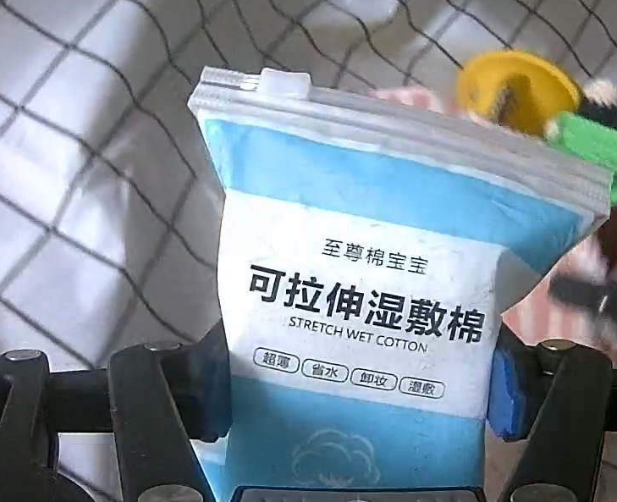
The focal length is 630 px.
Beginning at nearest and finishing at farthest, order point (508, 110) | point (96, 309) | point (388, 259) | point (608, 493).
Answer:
1. point (388, 259)
2. point (96, 309)
3. point (608, 493)
4. point (508, 110)

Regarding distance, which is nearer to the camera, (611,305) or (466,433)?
(466,433)

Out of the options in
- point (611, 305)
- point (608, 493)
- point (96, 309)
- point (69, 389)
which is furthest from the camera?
point (608, 493)

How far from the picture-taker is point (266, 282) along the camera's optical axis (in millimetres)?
117

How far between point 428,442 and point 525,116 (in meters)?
0.31

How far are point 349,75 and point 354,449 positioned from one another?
1.031ft

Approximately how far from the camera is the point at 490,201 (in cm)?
11.1

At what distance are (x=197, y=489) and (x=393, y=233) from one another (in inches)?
2.41

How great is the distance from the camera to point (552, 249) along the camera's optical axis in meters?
0.12

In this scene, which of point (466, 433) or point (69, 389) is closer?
point (69, 389)

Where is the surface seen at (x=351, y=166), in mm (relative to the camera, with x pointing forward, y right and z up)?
(110, 8, 15)

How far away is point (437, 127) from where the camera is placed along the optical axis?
0.11 m

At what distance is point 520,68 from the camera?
0.39 metres

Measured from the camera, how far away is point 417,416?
114mm

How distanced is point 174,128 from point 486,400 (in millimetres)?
207

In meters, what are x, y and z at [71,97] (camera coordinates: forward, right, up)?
(0.238, -0.097, 0.059)

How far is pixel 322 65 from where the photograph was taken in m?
0.38

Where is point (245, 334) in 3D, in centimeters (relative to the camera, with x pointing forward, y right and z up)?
(11.7, -1.2, -1.6)

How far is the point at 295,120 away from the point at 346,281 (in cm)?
3.0

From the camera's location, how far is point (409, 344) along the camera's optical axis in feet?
0.37

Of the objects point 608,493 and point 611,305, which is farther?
point 608,493

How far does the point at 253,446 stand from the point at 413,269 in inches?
1.77

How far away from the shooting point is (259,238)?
0.12m
